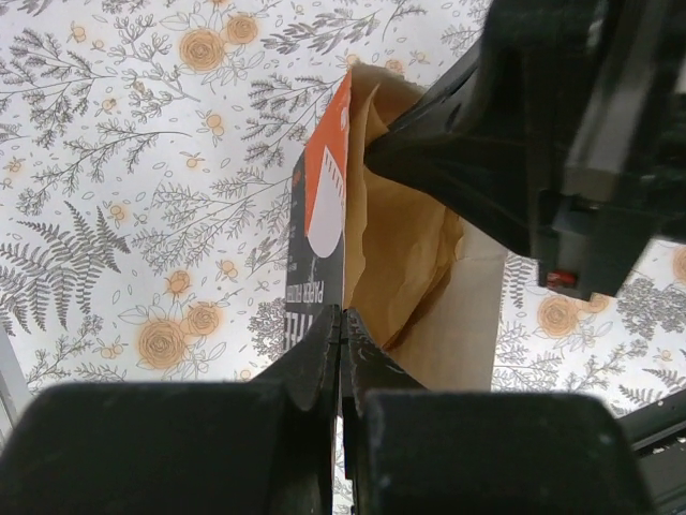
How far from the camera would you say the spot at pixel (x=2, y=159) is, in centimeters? Around 36.0 centimeters.
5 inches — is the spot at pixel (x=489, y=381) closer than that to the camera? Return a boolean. False
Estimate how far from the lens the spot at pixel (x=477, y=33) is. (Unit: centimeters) Around 39.4 centimeters.
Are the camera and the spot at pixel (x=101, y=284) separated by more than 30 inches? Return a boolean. False
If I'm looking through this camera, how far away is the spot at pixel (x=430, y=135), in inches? Around 5.0 inches.
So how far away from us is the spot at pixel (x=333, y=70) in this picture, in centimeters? Around 38.4 centimeters.
